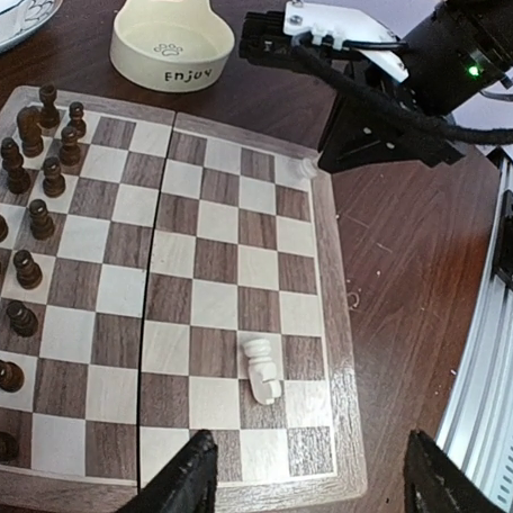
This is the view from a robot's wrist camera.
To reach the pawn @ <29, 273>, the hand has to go left.
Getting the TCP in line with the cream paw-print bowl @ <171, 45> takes 15.1 cm left and 14.7 cm up.
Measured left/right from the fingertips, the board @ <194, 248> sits 7.8 cm left.
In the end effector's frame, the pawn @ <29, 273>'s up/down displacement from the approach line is 0.6 cm up.
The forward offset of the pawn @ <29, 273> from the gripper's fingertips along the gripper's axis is 8.6 cm.
